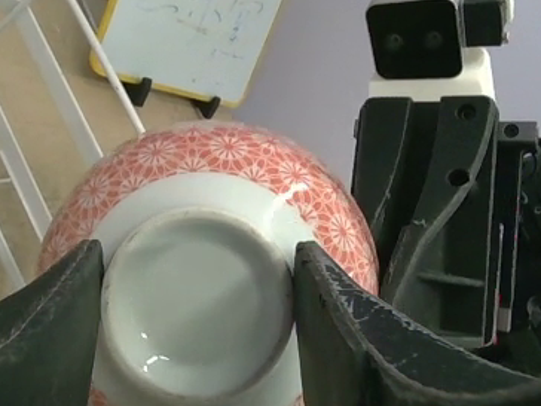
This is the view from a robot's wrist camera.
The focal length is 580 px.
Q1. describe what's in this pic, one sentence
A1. A patterned red and white bowl is held bottom-out between two dark gripper fingers, with white bars, a whiteboard with a yellow edge and black and white robot hardware behind it.

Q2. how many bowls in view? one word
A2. One

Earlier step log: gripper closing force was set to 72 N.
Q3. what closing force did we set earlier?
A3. The gripper closing force was set to 72 N.

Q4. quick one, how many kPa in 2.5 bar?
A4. 2.5 bar is 250 kPa.

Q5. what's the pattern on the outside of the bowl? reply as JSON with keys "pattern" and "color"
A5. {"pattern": "floral line pattern", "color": "red and white"}

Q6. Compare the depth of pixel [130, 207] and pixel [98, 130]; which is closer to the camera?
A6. pixel [130, 207]

